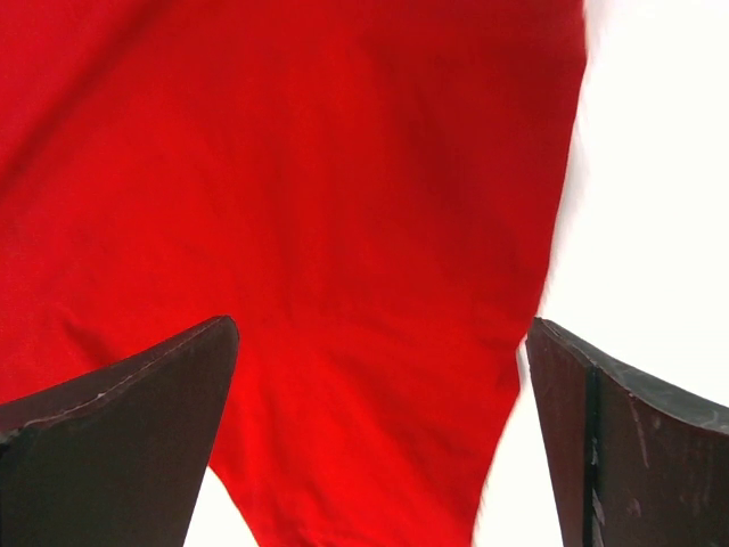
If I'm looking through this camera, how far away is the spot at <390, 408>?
roughly 0.234 m
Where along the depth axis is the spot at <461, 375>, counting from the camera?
roughly 0.218 m
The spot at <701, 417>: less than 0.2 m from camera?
yes
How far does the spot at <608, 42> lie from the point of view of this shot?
roughly 0.162 m
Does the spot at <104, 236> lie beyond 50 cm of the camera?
no
